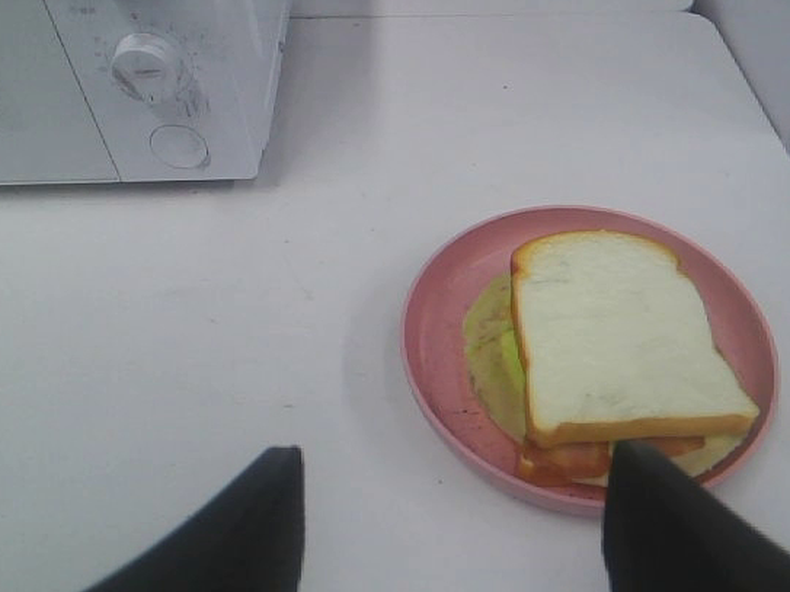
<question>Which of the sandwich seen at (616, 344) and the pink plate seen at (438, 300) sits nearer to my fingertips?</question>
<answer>The sandwich</answer>
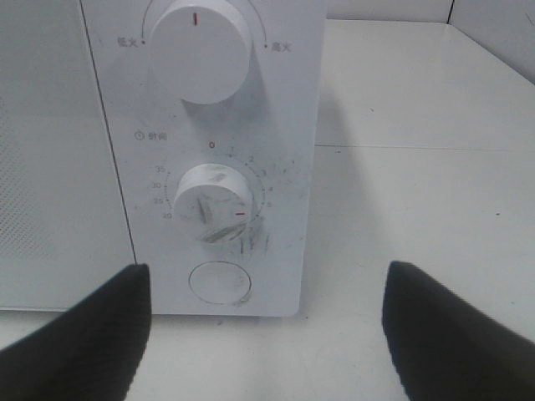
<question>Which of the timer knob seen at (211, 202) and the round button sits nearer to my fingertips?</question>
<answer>The timer knob</answer>
